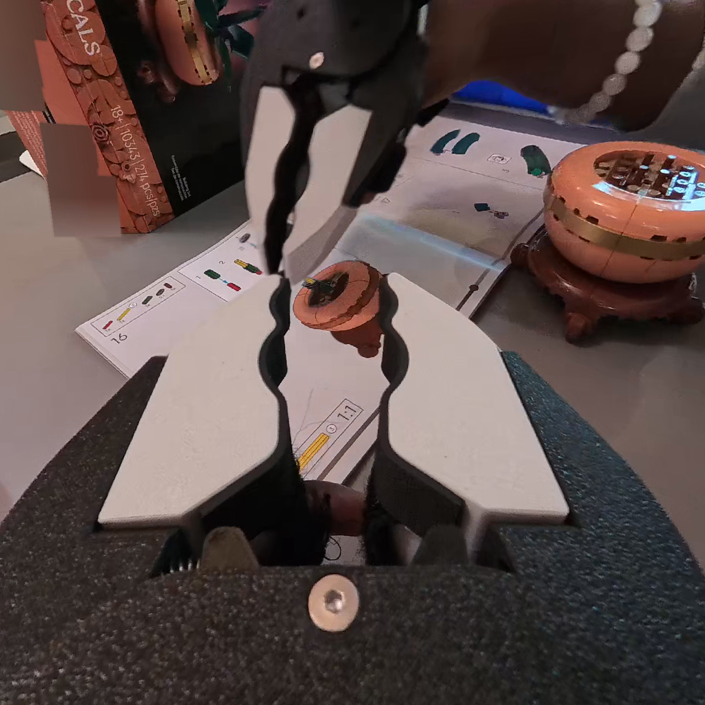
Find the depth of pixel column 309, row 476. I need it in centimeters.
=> 17.8
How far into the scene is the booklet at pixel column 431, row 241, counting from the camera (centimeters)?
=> 27.7
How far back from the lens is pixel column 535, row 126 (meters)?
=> 0.400
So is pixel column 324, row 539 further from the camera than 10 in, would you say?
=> No
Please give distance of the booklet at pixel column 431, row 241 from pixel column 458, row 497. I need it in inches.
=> 9.2
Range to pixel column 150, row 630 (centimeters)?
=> 5.0
